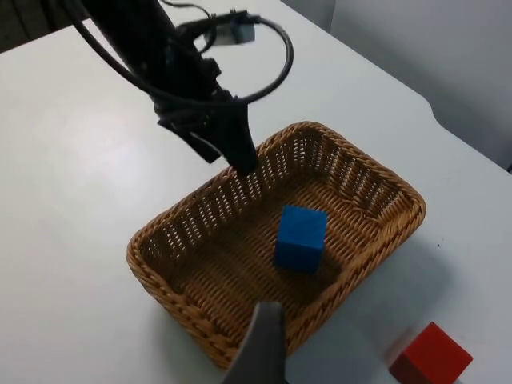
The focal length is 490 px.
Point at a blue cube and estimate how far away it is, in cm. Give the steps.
Location: (302, 227)
Edge pixels: (295, 269), (306, 209)
Size in pixels = √((306 - 295)² + (269 - 209)²) = 61 px
True size ≈ 7.0 cm
Depth = focal length · true size / size in pixels = 490 · 7.0 / 61 = 56.2 cm
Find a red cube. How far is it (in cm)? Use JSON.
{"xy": [434, 359], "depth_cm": 45.8}
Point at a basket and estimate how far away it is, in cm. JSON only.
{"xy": [202, 258], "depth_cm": 55.7}
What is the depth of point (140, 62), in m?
0.393
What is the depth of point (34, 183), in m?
0.618
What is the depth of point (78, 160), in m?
0.644
